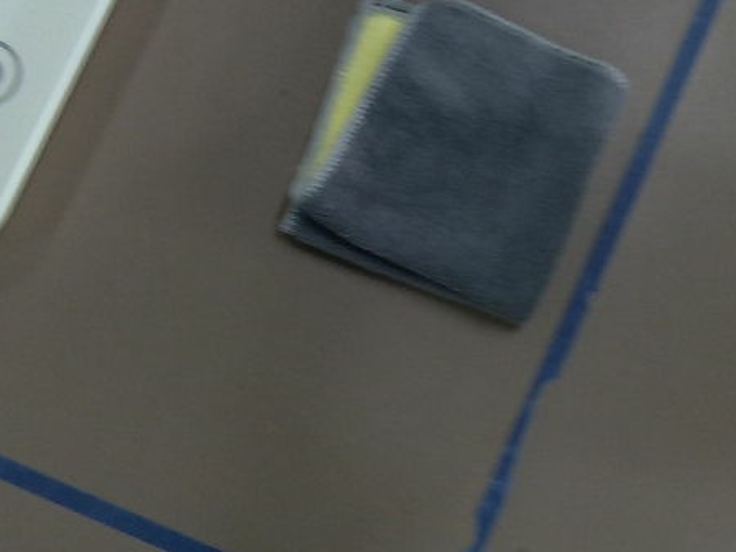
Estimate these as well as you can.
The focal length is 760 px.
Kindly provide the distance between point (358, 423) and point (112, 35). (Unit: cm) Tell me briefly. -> The straight-line distance between point (358, 423) and point (112, 35) is 22.7 cm.
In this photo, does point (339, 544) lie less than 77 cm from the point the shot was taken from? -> yes
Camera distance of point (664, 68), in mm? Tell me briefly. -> Point (664, 68) has a depth from the camera of 394 mm.
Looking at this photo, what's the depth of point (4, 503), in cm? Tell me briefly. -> Point (4, 503) lies at roughly 36.2 cm from the camera.
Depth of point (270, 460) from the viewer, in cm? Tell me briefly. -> Measured from the camera, point (270, 460) is 37.0 cm away.
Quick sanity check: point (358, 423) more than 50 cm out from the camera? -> no
